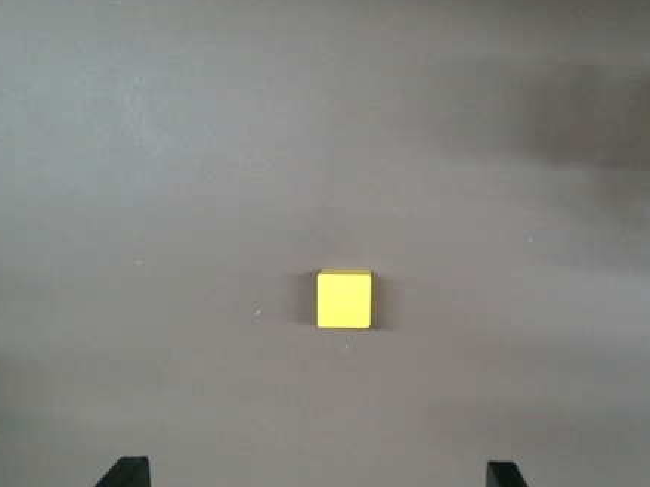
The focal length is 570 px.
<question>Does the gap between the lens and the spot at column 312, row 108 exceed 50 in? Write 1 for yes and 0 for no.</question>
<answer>0</answer>
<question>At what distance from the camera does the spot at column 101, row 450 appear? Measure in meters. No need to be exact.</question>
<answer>0.61 m</answer>
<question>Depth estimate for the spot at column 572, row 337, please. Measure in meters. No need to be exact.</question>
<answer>0.56 m</answer>
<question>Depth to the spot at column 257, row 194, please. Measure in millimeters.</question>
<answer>577 mm</answer>
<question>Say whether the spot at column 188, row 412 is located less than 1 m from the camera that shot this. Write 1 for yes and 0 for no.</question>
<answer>1</answer>
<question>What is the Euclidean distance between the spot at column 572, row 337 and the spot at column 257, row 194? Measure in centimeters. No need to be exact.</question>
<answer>35 cm</answer>
